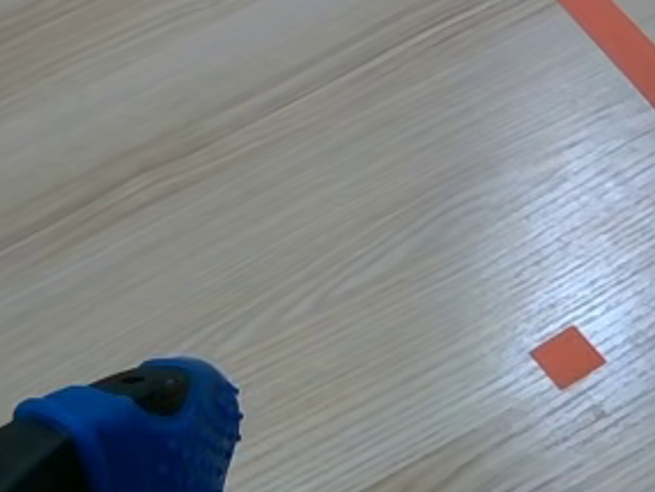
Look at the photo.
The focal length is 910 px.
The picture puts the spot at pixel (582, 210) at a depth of 35.0 centimeters.
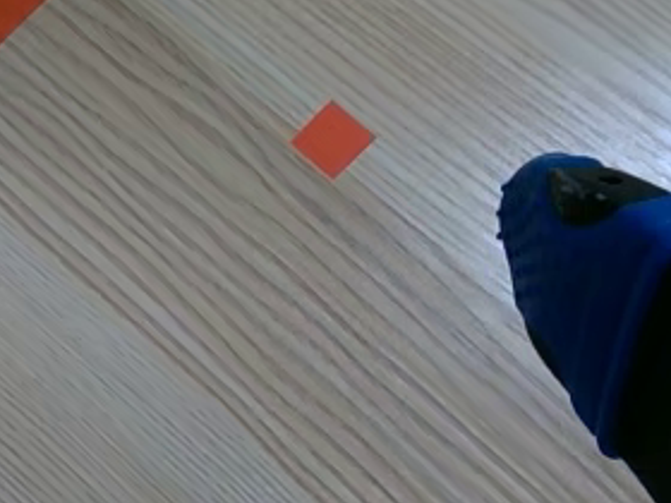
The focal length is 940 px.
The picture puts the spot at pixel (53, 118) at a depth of 29.9 centimeters.
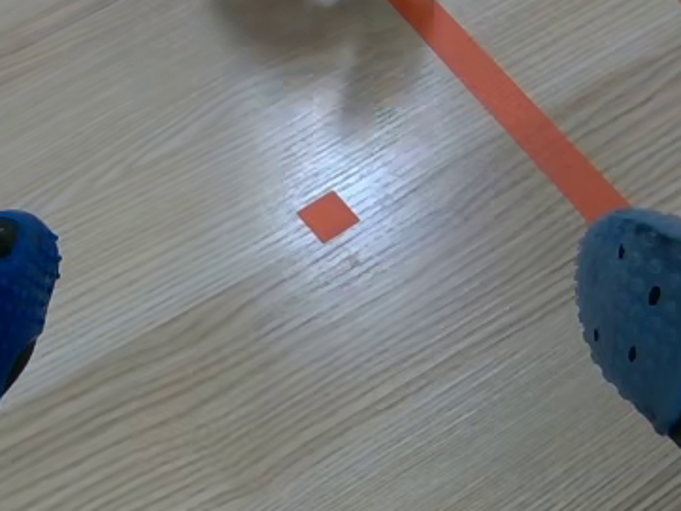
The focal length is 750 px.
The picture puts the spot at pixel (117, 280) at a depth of 32.2 centimeters.
